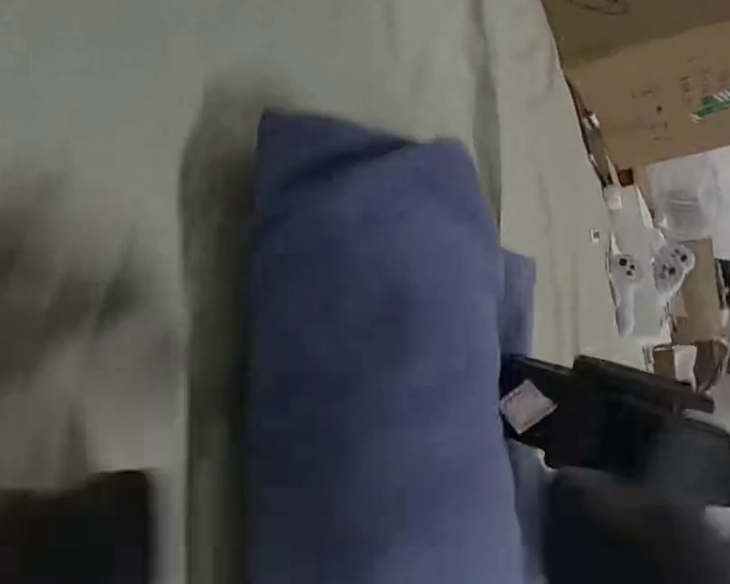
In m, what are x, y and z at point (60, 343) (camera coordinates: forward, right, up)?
(0.106, -0.070, -0.013)

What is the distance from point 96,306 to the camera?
11.5 centimetres

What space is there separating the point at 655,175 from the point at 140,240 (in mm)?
1502

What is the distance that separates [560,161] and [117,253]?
557 millimetres

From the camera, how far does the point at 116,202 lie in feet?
0.41

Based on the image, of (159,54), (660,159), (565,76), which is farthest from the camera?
(660,159)

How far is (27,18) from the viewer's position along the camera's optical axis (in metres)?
0.10

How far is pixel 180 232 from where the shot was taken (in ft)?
0.46

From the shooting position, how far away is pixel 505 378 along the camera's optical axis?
22.4cm

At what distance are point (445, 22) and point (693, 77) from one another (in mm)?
731

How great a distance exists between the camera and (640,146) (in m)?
1.05

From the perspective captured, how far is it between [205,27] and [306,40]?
0.187 feet

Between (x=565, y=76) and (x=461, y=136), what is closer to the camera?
(x=461, y=136)

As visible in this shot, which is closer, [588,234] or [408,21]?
[408,21]

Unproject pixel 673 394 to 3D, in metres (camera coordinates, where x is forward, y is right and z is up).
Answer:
(0.188, 0.126, -0.043)

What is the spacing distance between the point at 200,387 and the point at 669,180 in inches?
59.72

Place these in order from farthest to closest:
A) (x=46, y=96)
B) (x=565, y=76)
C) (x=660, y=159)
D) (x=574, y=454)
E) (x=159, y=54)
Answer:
(x=660, y=159) → (x=565, y=76) → (x=574, y=454) → (x=159, y=54) → (x=46, y=96)

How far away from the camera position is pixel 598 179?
0.83 m

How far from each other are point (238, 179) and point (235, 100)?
0.097 ft

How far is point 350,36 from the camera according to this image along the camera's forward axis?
0.23 metres

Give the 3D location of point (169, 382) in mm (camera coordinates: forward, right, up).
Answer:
(129, -51, -24)

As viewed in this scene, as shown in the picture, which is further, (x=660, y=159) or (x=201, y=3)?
(x=660, y=159)

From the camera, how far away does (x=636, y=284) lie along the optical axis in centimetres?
76.0
